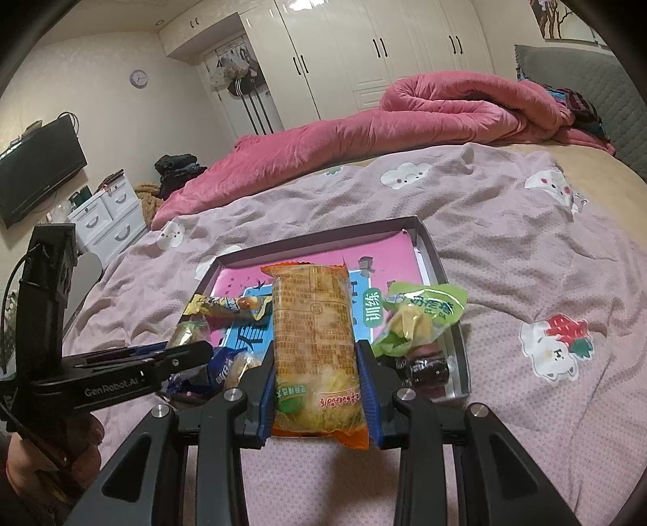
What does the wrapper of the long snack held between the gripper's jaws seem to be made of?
It seems to be made of thin, partly clear plastic film.
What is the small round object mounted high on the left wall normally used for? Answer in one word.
Timekeeping
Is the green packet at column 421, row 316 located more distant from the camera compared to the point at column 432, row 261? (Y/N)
N.
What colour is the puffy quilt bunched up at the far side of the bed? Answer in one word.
Pink
